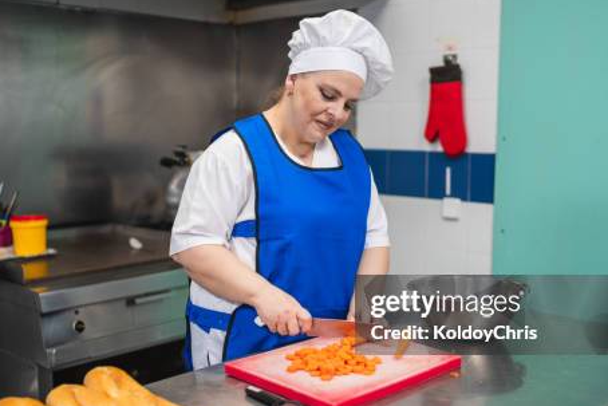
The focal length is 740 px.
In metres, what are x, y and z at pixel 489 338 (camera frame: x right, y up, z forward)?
(0.46, -0.34, 1.85)

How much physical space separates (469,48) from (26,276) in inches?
80.2

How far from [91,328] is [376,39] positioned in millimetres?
1507

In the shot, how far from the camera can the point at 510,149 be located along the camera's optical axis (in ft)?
10.3

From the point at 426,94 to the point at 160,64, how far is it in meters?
1.41

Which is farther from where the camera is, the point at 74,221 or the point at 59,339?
the point at 74,221

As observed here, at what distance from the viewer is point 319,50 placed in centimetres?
194

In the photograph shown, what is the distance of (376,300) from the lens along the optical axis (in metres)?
1.72

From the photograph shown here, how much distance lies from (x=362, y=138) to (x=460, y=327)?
205cm

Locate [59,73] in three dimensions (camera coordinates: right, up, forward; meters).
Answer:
(-1.14, 0.61, 3.43)

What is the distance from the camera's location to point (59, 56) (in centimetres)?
343

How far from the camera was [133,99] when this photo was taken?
3749 mm

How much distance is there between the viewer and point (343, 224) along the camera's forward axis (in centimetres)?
206

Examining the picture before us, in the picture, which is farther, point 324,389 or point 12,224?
point 12,224

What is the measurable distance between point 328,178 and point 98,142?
6.32 ft

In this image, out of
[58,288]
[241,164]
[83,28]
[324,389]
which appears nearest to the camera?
[324,389]

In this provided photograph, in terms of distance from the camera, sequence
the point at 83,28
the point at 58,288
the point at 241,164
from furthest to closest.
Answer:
the point at 83,28 → the point at 58,288 → the point at 241,164

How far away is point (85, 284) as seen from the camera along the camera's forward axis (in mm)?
2641

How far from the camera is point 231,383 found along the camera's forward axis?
159 cm

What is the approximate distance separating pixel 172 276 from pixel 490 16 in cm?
171

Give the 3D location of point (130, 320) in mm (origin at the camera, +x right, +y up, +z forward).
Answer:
(-670, -455, 2824)

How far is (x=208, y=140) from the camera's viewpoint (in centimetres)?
414

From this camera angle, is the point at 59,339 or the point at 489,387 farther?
the point at 59,339
